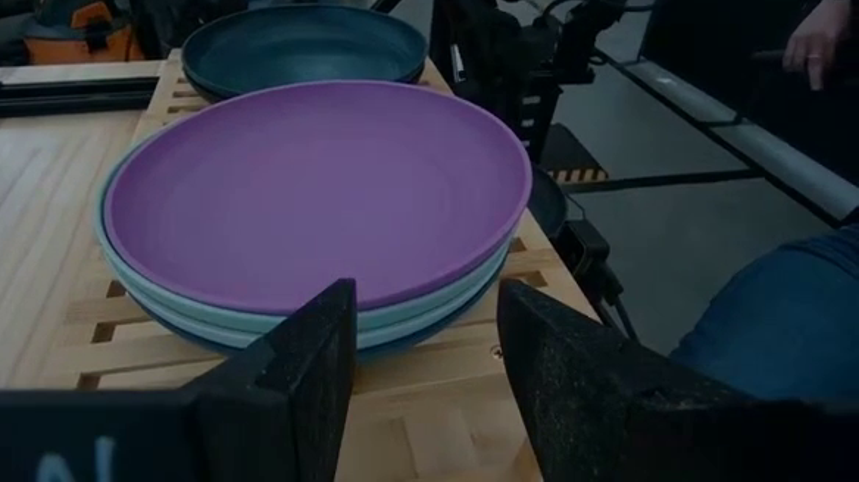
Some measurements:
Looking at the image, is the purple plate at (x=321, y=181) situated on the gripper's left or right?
left
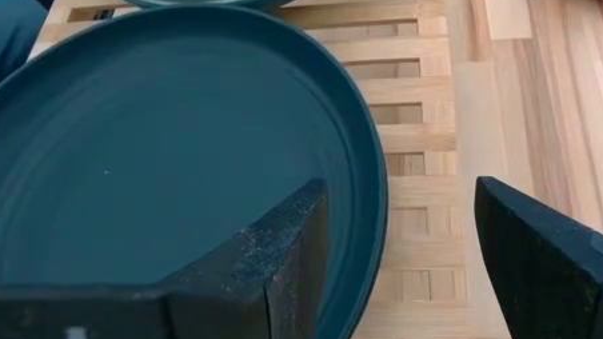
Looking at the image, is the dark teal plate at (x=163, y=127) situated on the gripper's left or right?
left
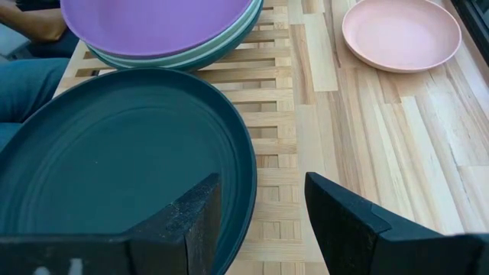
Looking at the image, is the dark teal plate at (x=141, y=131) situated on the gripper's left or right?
left
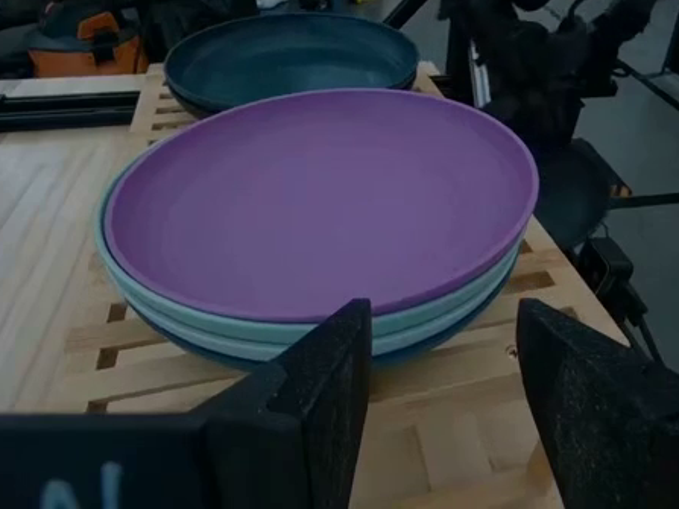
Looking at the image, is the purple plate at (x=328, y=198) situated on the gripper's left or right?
left
